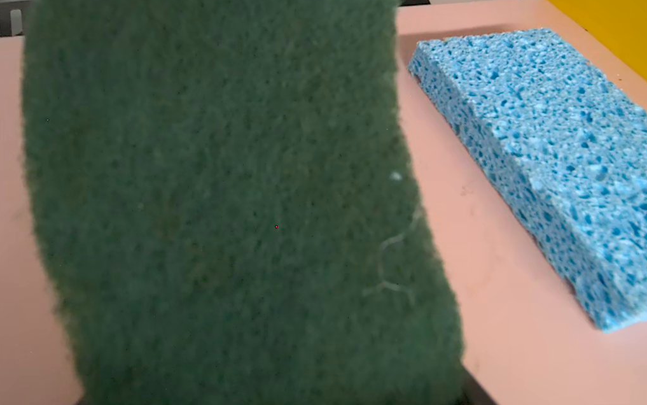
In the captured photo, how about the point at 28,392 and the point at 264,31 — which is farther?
the point at 28,392

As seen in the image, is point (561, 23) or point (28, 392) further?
point (561, 23)

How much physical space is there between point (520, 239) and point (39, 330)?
0.148 metres

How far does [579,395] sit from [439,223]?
0.179 ft

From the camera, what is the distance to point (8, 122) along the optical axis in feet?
0.468

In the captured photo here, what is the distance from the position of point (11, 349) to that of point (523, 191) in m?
0.159

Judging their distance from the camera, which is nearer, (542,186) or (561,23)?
(542,186)

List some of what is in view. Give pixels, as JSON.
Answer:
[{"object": "dark-green sponge", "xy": [228, 162]}]

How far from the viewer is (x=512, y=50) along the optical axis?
0.196 metres

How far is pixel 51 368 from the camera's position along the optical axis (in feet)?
0.352

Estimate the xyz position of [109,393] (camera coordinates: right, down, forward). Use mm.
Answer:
(-33, 26, 67)

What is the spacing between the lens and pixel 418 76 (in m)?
0.192

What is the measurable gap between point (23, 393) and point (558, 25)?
286 millimetres

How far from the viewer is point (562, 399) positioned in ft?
0.423

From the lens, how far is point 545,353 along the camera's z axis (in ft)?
0.444

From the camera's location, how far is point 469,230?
154 millimetres

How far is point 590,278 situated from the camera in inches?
5.56

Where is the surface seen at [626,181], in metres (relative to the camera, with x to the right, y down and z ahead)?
(0.103, -0.009, 0.160)
